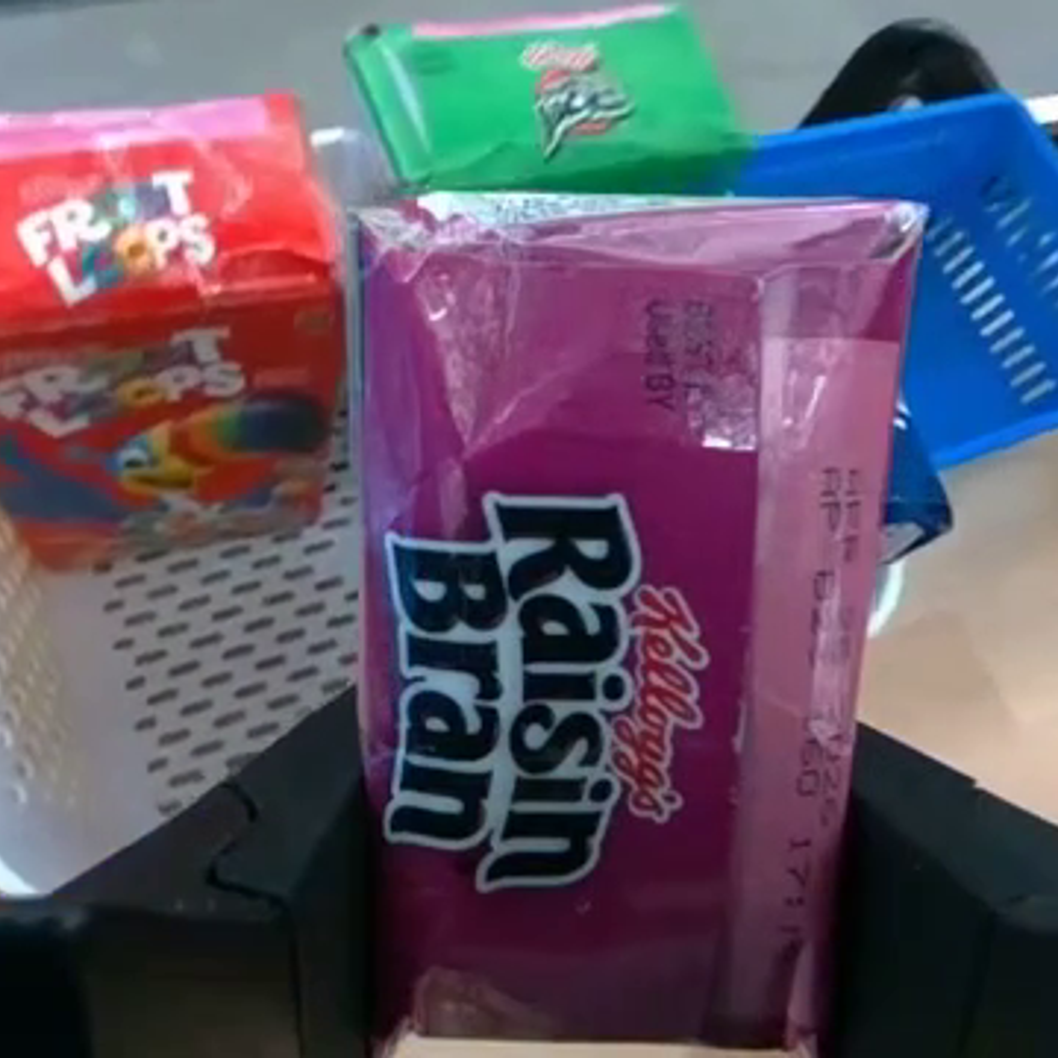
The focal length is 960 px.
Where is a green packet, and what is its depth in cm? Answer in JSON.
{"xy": [545, 95], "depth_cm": 17.8}
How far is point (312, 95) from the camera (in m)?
1.39
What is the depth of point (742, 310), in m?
0.07
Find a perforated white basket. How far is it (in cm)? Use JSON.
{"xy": [151, 662], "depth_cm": 24.9}
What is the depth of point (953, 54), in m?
0.35
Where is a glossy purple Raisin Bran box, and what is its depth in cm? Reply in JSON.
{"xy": [630, 559], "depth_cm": 6.8}
